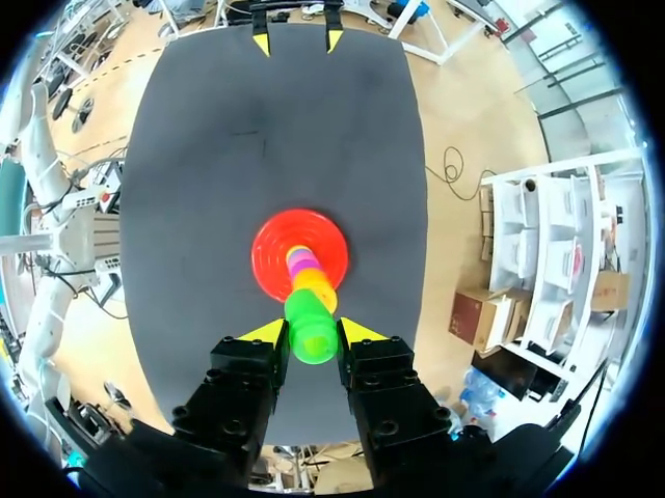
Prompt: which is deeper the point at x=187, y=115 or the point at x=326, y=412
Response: The point at x=326, y=412.

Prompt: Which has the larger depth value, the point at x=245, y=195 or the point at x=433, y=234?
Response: The point at x=433, y=234.

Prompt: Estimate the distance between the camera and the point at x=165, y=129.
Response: Approx. 34.4 cm.

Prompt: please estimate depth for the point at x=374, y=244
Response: Approx. 41.3 cm.

